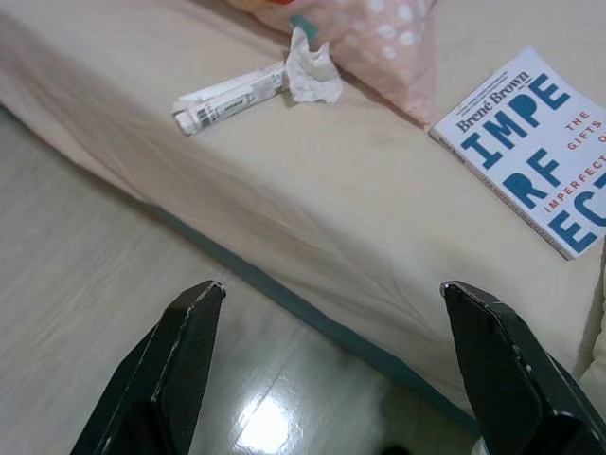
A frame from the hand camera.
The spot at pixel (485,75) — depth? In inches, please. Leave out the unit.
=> 18.9
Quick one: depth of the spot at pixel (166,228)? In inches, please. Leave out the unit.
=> 31.9
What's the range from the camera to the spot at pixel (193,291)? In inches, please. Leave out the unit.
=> 4.2
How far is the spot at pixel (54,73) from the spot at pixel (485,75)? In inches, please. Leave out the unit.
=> 20.6
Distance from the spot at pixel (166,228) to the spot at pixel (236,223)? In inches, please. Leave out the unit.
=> 16.6
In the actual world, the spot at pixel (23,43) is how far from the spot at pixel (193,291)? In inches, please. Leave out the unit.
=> 20.0
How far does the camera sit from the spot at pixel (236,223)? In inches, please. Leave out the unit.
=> 17.7
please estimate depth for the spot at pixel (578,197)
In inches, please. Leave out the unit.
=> 15.8
